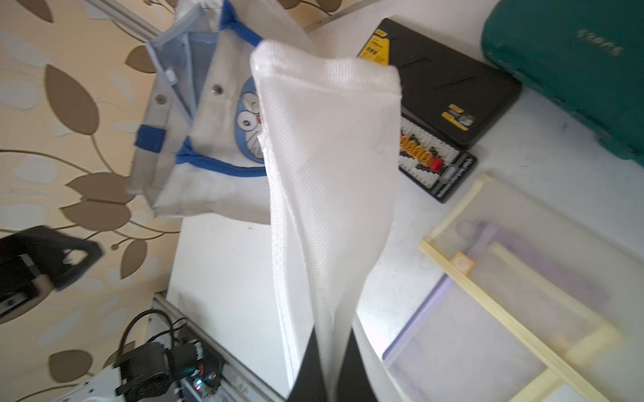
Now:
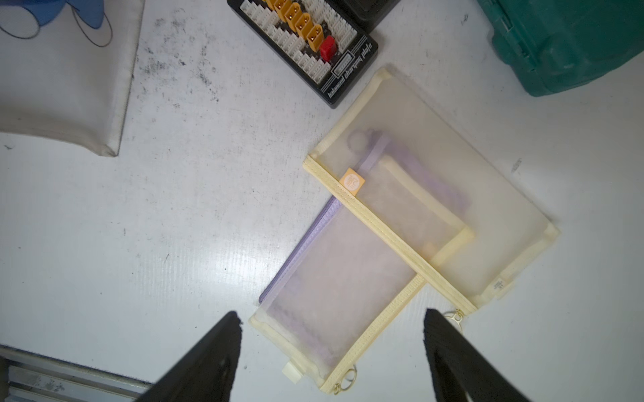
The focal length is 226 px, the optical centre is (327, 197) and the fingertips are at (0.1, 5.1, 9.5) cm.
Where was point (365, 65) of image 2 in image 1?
[467, 173]
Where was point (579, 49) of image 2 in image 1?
out of view
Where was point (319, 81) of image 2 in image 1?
[430, 186]
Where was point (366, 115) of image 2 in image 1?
[471, 209]
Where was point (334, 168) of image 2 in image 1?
[445, 250]
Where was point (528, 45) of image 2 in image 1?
[638, 146]
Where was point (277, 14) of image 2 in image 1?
[400, 149]
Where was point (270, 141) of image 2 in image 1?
[393, 227]
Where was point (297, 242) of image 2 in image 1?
[414, 310]
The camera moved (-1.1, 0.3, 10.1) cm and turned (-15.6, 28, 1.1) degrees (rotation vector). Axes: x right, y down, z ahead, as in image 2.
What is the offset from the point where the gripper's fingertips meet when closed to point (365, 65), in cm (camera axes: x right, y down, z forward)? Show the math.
Same point in image 1: (467, 173)
Lens distortion: small, but non-square pixels can throw off triangulation
Depth by eye: about 21.7 cm
Right of the camera: about 3.6 cm
Down from the camera: about -11.8 cm
From the fingertips = (right, down, depth) - fingertips = (3.6, -11.8, 21.7) - (0.1, 5.1, 9.5) = (3.5, -16.9, 12.2) cm
Between the fingers? no
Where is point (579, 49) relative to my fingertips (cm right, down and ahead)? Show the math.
Same point in image 1: out of view, so can't triangulate
Depth by eye: about 16.3 cm
Right of the camera: about 18.3 cm
Down from the camera: about -10.0 cm
From the fingertips = (right, down, depth) - fingertips = (18.3, -10.0, 16.3) - (0.1, 5.1, 9.5) = (18.2, -15.1, 6.8) cm
Between the fingers? no
